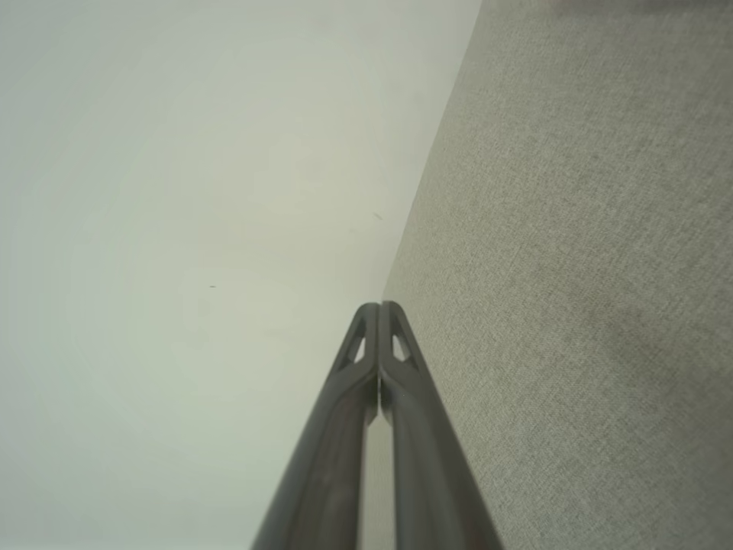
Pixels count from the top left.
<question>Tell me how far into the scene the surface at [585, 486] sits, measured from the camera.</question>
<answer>about 0.141 m</answer>
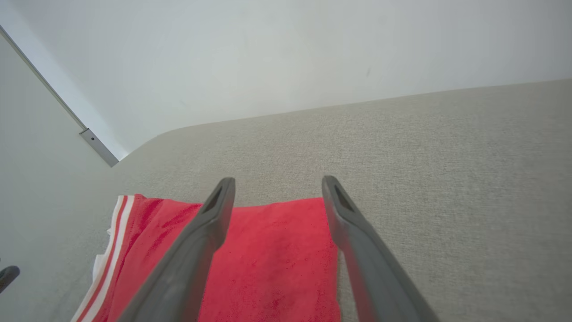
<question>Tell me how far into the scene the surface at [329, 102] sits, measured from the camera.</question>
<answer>about 0.561 m</answer>
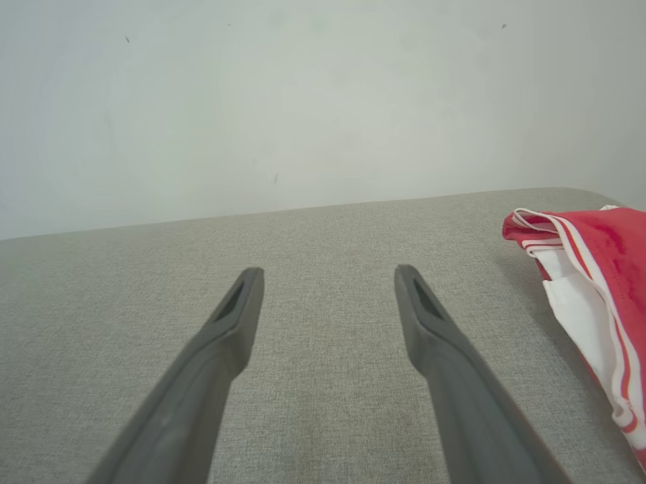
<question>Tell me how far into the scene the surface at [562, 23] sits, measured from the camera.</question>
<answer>about 0.486 m</answer>
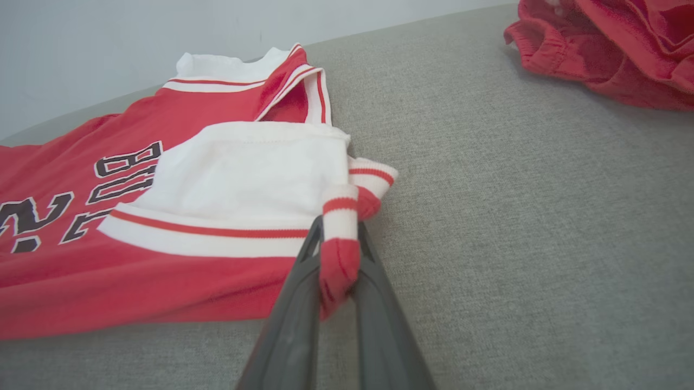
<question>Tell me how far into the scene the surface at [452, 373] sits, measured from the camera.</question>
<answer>about 0.097 m</answer>
